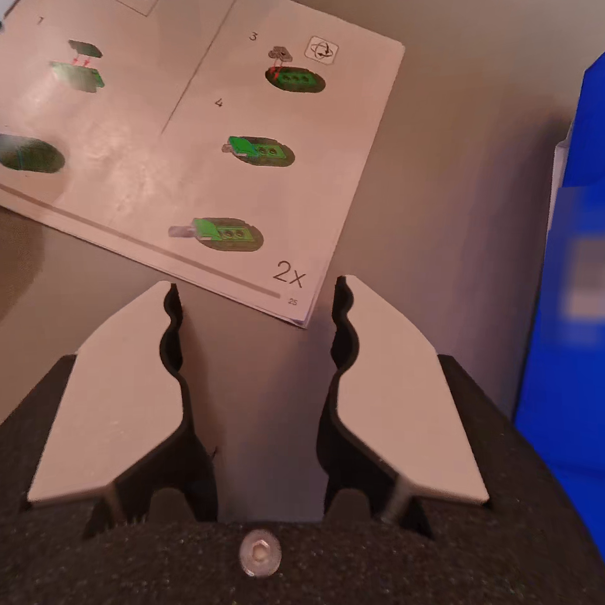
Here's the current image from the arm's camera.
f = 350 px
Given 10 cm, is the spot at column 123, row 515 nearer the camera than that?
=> Yes.
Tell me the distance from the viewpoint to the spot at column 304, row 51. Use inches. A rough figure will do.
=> I'd say 8 in.
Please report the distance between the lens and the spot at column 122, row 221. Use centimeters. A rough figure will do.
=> About 15 cm from the camera.
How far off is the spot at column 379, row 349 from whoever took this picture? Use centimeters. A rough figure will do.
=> Looks like 9 cm.
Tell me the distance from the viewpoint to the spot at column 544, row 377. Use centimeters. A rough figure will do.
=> Maybe 14 cm.
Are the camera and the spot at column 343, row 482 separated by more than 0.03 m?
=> Yes.
